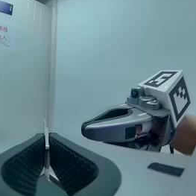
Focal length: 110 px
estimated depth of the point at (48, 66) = 1035 mm
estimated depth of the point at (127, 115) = 204 mm
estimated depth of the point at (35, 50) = 874 mm
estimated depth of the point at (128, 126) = 184 mm
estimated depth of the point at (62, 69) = 1013 mm
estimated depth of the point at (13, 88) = 734 mm
